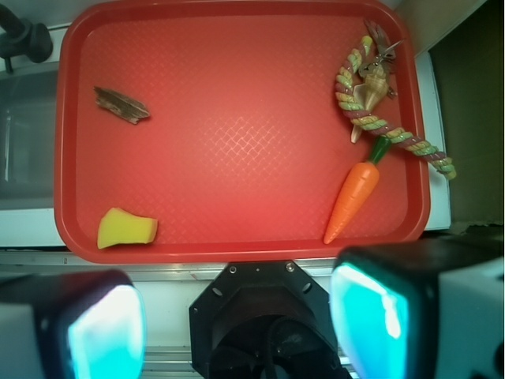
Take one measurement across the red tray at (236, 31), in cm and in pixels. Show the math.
Real size ~ 40.7 cm
Edge pixels: (56, 131), (422, 131)
Size in pixels = 422 - 56 = 366 px
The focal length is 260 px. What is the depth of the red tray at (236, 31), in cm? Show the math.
Distance from the camera = focal length * real size / size in pixels = 260 * 40.7 / 366 = 28.9 cm
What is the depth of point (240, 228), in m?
0.285
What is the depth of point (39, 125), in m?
0.296
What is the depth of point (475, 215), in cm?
26.2
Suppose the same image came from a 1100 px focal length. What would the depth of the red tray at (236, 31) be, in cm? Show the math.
Distance from the camera = focal length * real size / size in pixels = 1100 * 40.7 / 366 = 122.3 cm
